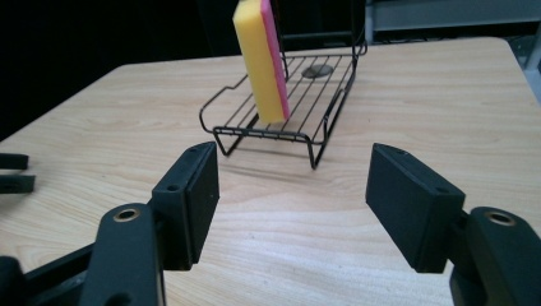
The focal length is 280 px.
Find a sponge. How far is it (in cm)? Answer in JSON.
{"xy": [253, 17], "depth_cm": 22.7}
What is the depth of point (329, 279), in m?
0.194
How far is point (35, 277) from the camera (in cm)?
5.9
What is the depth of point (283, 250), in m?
0.219
